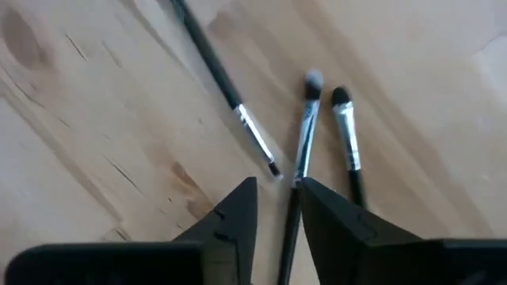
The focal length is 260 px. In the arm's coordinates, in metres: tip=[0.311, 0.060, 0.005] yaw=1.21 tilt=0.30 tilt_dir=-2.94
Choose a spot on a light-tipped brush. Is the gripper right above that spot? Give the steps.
Light-tipped brush: pixel (303, 130)
Going straight down, the gripper lands at: (284, 177)
Error right in the image ≈ 0.009 m
Error up in the image ≈ 0.022 m
Image right, in the arm's axes = (cos(yaw), sin(yaw)) = (cos(1.21), sin(1.21)) = (0.353, 0.936)
Image up, in the arm's axes = (-sin(yaw), cos(yaw)) = (-0.936, 0.353)
Move = error right × image right + error up × image up = 0.009 × (0.353, 0.936) + 0.022 × (-0.936, 0.353) = (-0.017, 0.016) m
Target = tip + move = (0.311, 0.060) + (-0.017, 0.016) = (0.294, 0.076) m
Length of the move = √((-0.017)² + 0.016²) = 0.023 m
Lined up (within 0.02 m)? 0.023 ≥ 0.02, so no
